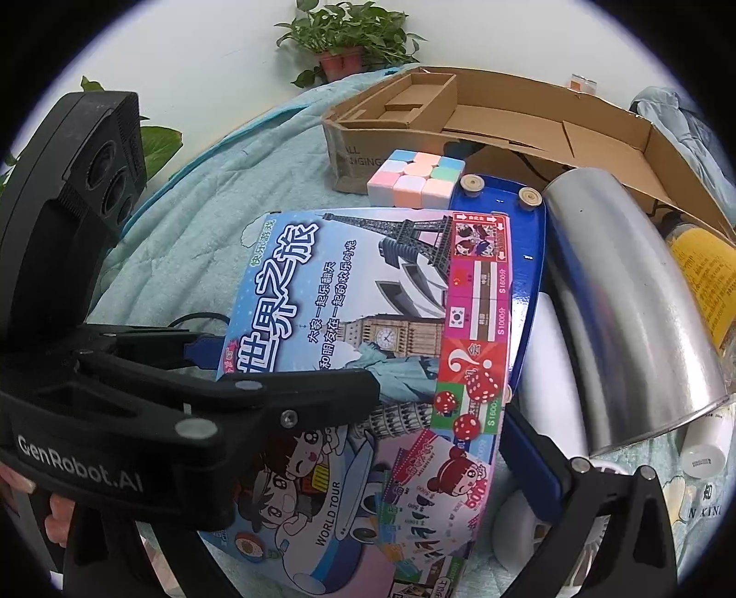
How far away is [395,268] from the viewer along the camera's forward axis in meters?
0.116

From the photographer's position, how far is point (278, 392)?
7.1 cm

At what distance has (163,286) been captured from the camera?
0.907ft

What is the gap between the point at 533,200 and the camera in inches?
5.26

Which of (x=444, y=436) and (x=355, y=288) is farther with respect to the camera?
(x=355, y=288)

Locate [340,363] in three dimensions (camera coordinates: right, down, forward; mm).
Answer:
(-12, 18, 111)

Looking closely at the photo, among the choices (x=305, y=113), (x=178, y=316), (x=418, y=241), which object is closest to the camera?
(x=418, y=241)

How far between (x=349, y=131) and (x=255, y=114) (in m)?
0.810

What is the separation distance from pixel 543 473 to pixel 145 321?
1.190ft

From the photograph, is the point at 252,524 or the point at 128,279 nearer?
the point at 252,524

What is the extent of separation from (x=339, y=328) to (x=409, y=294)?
0.031 m

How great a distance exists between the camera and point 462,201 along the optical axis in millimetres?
147

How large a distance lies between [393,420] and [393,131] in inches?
7.29

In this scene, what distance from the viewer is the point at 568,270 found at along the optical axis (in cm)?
12.5

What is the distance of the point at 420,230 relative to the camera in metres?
0.119

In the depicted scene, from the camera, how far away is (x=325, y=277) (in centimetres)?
12.2

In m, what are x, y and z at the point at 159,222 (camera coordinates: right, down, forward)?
(-0.322, -0.144, 0.330)
